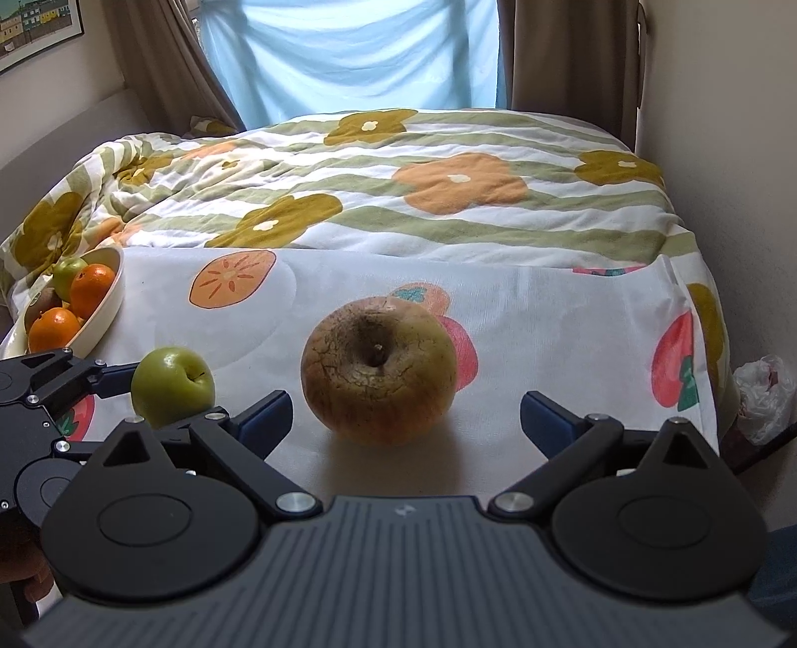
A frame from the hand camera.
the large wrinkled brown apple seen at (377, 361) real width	6.9 cm
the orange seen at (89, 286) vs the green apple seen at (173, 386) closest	the green apple
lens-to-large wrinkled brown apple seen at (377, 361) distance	15.8 cm
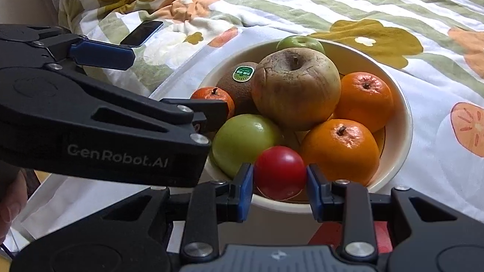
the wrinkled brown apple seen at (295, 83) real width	7.1 cm
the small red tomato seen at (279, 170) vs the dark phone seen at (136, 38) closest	the small red tomato
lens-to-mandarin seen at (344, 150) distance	18.5 cm
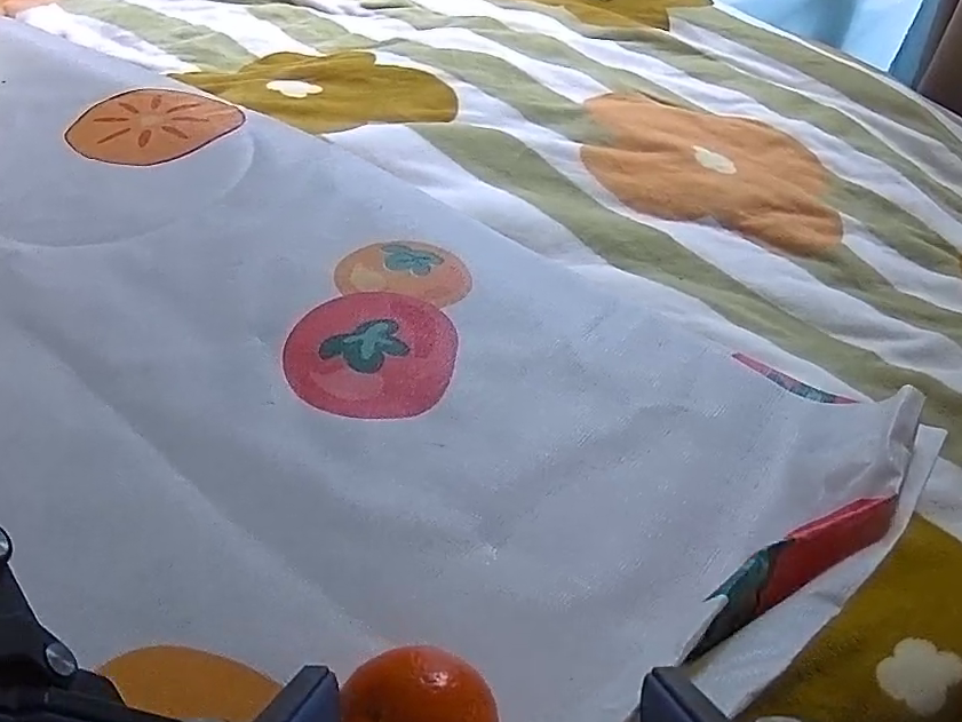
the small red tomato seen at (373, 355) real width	5.8 cm
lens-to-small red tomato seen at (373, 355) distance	28.1 cm
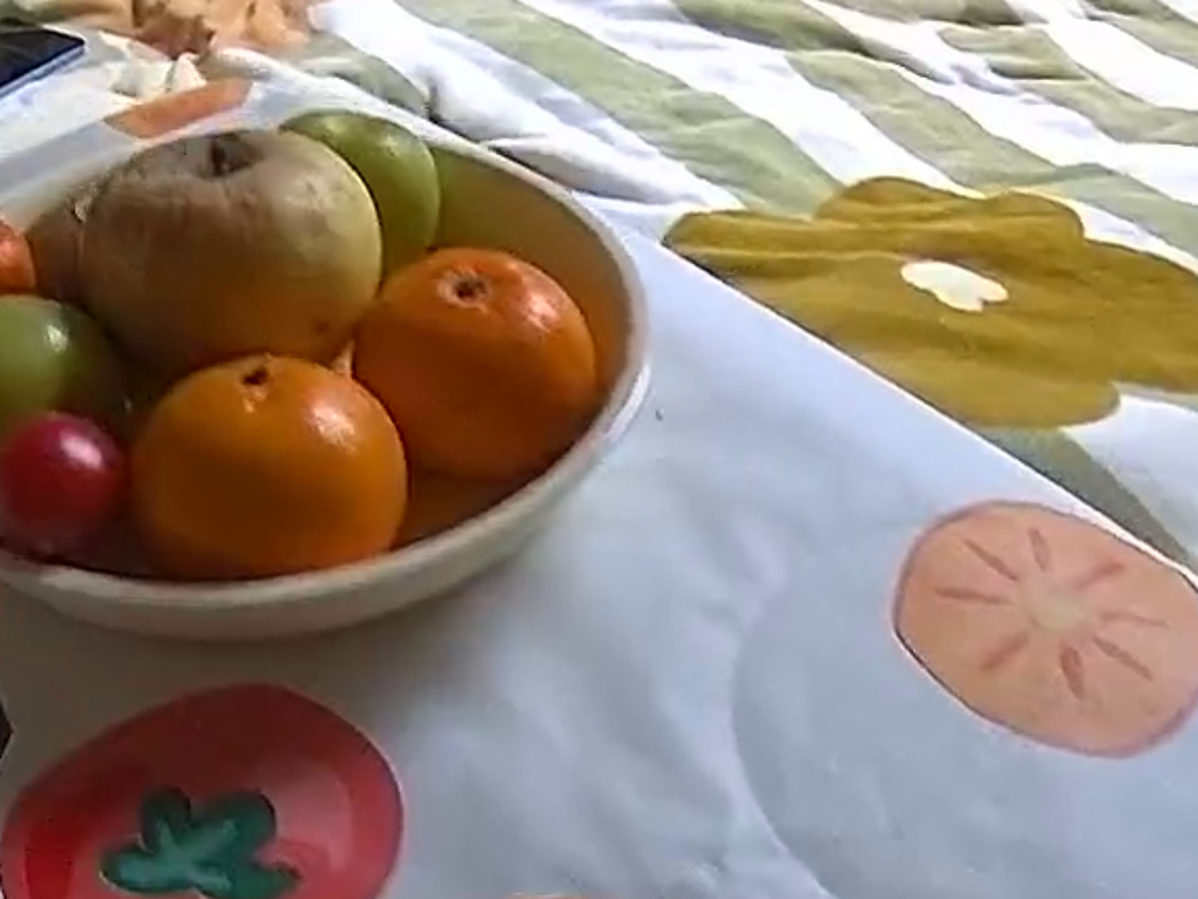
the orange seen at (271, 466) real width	5.9 cm
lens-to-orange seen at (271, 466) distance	32.3 cm
